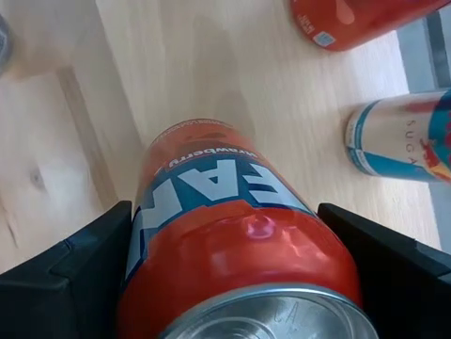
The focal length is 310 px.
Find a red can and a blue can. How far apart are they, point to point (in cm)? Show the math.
Red can: pixel (239, 259), depth ~ 5.9 cm
Blue can: pixel (427, 137), depth ~ 15.0 cm
Offset in the image plane ~ 10.7 cm
Depth offset = 15.0 - 5.9 = 9.1 cm
Straight-line distance = sqrt(offset in the image plane**2 + depth offset**2) = sqrt(10.7**2 + 9.1**2) = 14.0 cm
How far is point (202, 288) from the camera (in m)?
0.058
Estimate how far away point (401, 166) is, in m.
0.171
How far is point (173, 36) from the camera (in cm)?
18.4
